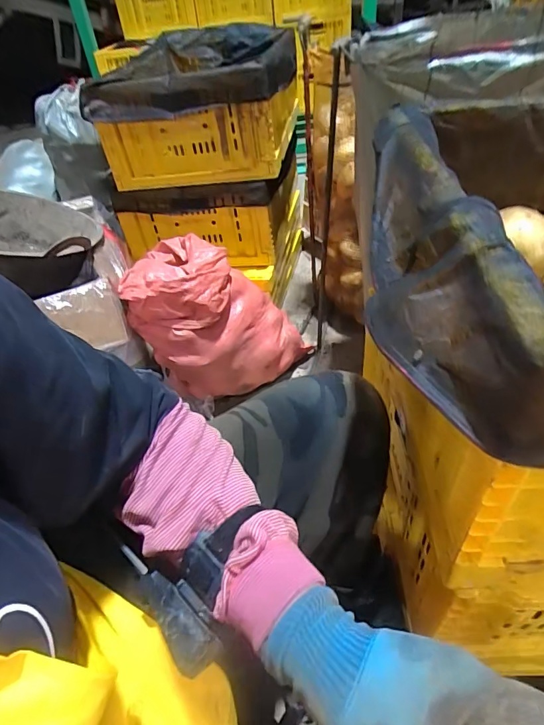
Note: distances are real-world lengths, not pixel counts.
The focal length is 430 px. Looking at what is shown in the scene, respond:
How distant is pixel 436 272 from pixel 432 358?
5.1 cm

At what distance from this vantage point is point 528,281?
200mm

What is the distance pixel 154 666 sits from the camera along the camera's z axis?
0.349m

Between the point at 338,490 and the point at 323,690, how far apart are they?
17.3cm

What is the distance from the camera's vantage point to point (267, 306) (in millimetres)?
1047

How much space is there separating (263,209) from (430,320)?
2.900ft

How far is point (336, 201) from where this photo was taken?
3.429 feet

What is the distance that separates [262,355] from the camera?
1025 mm

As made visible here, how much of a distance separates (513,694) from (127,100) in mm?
1160

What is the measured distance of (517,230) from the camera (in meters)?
0.367

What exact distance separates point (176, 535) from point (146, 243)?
1076 millimetres

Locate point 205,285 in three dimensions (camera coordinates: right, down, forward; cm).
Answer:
(-13.1, -15.2, 85.2)

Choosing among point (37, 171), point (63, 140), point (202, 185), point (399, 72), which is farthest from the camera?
point (37, 171)

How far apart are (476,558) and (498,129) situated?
426 millimetres

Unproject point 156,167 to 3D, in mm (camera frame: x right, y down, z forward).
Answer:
(-287, -484, 1065)

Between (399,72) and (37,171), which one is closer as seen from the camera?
(399,72)

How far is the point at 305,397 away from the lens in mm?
394

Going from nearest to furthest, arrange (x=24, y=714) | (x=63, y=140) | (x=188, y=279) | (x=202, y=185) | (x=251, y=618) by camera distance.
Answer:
(x=24, y=714)
(x=251, y=618)
(x=188, y=279)
(x=202, y=185)
(x=63, y=140)

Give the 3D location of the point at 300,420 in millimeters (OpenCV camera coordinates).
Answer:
(25, 52, 384)

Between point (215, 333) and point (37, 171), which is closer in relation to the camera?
point (215, 333)

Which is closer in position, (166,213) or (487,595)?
(487,595)

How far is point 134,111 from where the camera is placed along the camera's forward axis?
94.2cm

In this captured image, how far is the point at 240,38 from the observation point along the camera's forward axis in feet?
4.603
